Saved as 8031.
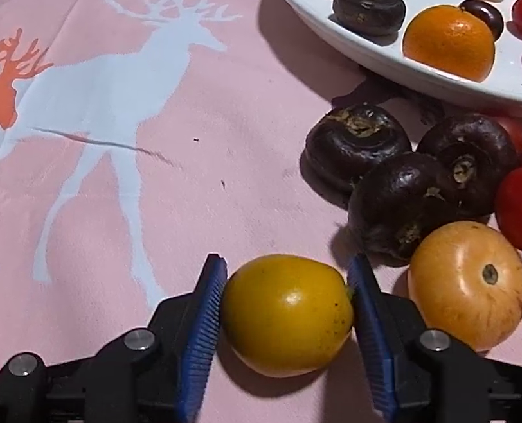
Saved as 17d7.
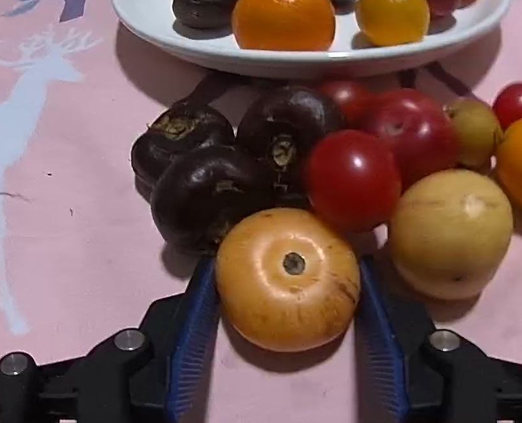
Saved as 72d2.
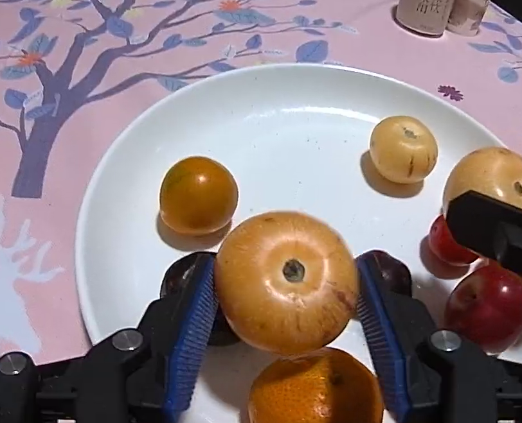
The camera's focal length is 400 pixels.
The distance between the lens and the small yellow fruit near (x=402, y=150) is 210 millimeters.
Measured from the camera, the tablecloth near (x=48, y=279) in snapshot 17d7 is 141 millimeters away.
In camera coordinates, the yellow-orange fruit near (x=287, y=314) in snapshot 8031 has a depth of 98 millimeters.
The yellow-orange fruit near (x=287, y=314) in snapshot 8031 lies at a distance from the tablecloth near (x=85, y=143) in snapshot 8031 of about 132 millimeters.
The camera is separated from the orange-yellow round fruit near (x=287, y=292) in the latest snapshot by 104 millimeters.
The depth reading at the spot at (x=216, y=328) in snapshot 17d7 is 126 millimeters.
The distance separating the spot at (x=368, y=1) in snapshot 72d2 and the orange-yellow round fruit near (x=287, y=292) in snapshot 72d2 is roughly 472 millimeters.
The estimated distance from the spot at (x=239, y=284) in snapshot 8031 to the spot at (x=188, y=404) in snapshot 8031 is 41 millimeters.
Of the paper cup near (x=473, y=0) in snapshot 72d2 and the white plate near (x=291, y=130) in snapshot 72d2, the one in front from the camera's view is the white plate.
